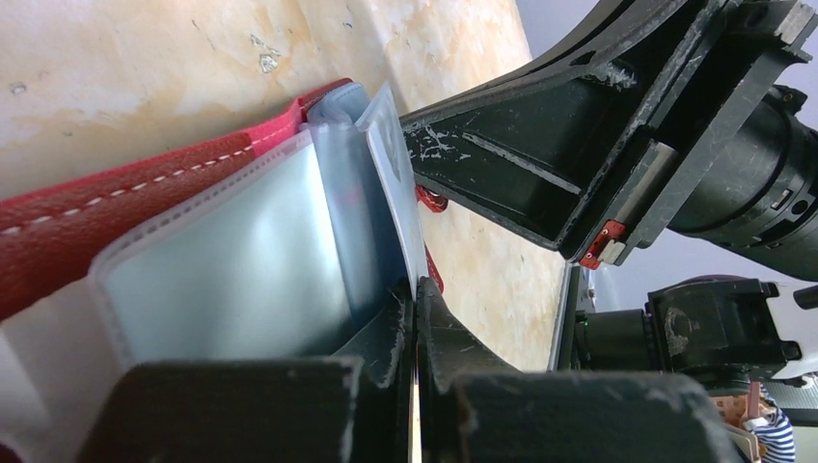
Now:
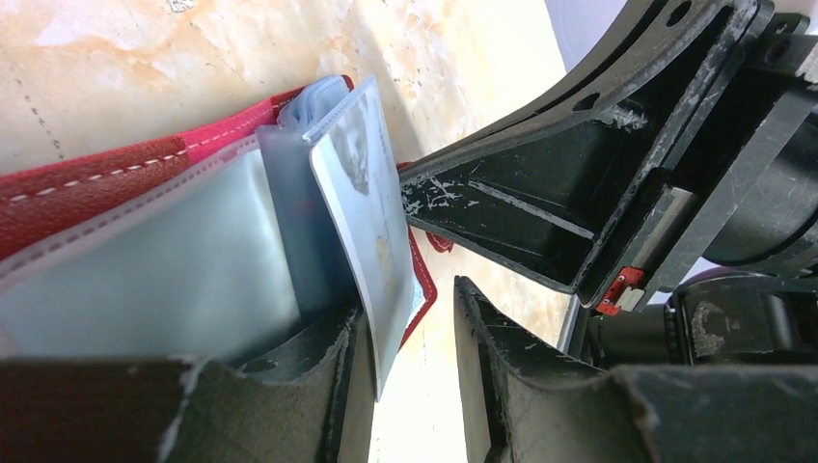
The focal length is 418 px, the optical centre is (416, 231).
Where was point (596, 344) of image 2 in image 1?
[583, 348]
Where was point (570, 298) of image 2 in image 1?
[557, 305]
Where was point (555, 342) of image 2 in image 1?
[548, 347]
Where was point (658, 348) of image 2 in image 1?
[637, 349]
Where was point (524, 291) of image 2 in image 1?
[523, 302]
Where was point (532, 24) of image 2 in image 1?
[515, 50]
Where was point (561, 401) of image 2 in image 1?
on the gripper
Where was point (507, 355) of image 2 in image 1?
on the gripper
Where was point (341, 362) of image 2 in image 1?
on the gripper
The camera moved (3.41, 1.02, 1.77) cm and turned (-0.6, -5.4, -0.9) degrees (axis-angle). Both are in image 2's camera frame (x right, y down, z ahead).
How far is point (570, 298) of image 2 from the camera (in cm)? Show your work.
In image 1: (557, 305)
Lens distortion: small
With the camera's turn undone = (557, 305) rotated by (0.6, 5.4, 0.9) degrees = (601, 306)
Disparity in x = 601 - 570 = 31 px
Pixels from centre = 601 - 416 = 185 px
Depth = (focal length · move right - pixels from centre · move ahead) / disparity = (418 · 3.41 - 185 · 1.77) / 31 = (1425.38 - 327.45) / 31 = 1097.93 / 31 = 35.4 cm
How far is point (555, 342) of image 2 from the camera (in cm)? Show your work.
In image 1: (548, 347)
Lens distortion: small
With the camera's turn undone = (548, 347) rotated by (0.6, 5.4, 0.9) degrees = (590, 349)
Disparity in x = 590 - 555 = 35 px
Pixels from centre = 590 - 416 = 174 px
Depth = (focal length · move right - pixels from centre · move ahead) / disparity = (418 · 3.41 - 174 · 1.77) / 35 = (1425.38 - 307.98) / 35 = 1117.4 / 35 = 31.9 cm
